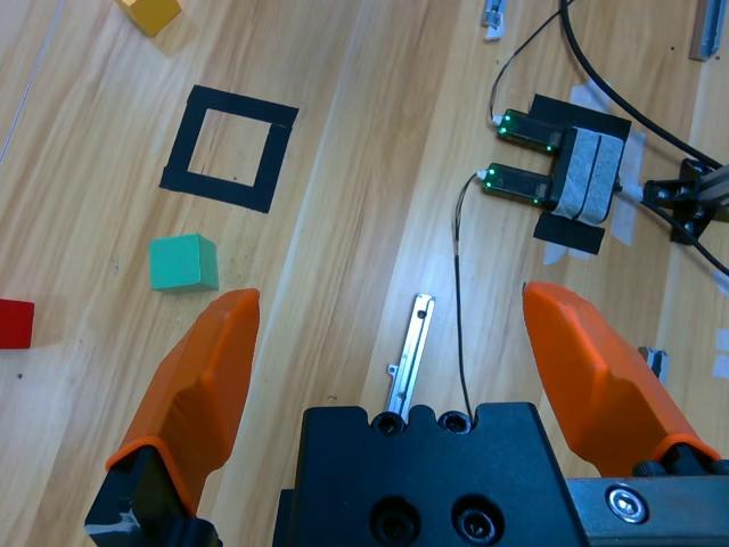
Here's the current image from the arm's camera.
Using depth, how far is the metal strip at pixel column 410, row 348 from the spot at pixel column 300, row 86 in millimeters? 256
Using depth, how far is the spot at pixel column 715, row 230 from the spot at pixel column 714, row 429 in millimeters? 164
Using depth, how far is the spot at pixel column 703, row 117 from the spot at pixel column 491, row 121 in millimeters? 186
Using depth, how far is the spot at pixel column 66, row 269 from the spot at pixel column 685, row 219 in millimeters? 532
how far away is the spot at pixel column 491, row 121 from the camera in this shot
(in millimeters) 398
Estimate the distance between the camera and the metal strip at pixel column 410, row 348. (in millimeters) 362
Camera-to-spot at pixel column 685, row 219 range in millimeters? 371
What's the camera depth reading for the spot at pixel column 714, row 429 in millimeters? 352
